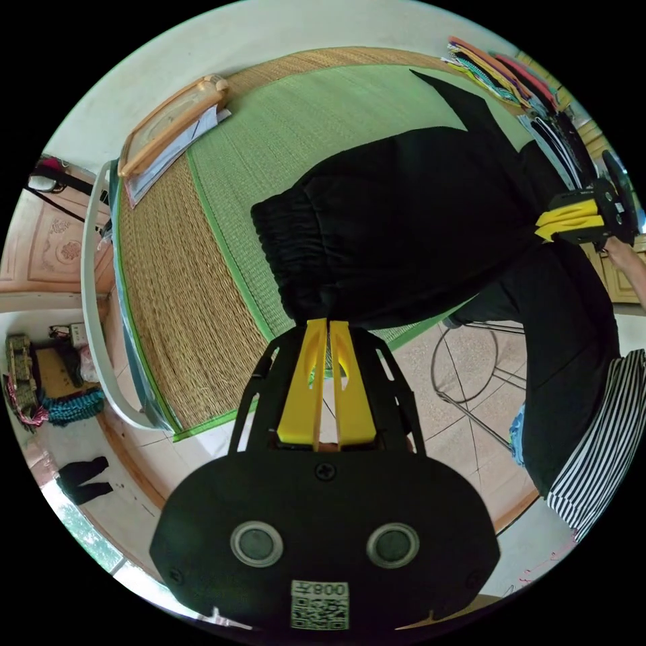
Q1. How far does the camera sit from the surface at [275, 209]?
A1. 7.2 inches

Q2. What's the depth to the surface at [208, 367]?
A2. 10.5 inches

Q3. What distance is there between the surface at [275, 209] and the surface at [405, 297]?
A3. 7.3 inches

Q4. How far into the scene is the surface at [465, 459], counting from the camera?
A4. 33.9 inches

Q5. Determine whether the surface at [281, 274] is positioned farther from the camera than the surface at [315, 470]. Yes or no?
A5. yes

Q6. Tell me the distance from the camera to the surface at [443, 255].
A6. 8.7 inches

